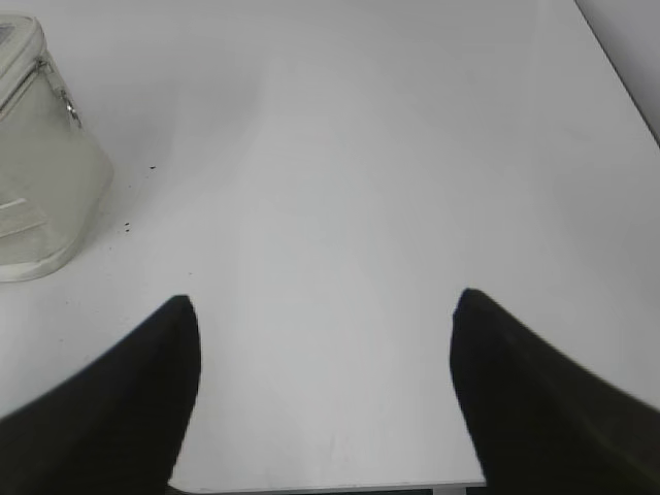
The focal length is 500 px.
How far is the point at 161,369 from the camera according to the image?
0.096 m

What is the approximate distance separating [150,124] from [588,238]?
1.339 feet

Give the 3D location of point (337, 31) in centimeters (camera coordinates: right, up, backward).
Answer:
(0.6, 22.5, -57.9)

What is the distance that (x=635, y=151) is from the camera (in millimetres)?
456

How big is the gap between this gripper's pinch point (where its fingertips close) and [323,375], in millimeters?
236

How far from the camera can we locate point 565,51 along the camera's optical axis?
542 mm

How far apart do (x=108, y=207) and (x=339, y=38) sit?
31.0 centimetres

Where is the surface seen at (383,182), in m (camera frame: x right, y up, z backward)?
(0.045, 0.041, -0.445)

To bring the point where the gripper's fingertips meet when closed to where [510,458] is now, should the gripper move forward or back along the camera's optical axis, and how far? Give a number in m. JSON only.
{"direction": "back", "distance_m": 0.031}

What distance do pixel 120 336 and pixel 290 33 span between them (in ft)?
1.254

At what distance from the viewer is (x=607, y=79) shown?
0.514 m

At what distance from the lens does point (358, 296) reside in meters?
0.380

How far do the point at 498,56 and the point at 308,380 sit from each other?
1.304ft

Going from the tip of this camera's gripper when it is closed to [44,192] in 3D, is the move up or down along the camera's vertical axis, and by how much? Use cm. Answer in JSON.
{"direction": "up", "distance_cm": 5.1}

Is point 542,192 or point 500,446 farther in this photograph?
point 542,192

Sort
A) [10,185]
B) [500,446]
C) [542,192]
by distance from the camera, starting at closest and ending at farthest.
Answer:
1. [500,446]
2. [10,185]
3. [542,192]

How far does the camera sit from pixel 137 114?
50.7 cm

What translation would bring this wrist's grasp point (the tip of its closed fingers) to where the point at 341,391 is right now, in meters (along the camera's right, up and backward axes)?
(0.008, -0.083, -0.217)

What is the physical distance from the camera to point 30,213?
1.155ft

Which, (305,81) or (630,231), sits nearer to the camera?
(630,231)

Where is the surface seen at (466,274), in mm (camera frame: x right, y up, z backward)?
(103, -35, -387)

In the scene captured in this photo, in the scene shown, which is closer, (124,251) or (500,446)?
(500,446)

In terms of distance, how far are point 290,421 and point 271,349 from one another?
2.03 inches

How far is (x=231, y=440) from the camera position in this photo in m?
0.323

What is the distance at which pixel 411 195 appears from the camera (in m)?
0.435

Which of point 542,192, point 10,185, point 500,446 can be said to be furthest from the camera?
point 542,192

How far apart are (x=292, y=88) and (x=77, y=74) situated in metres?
0.233
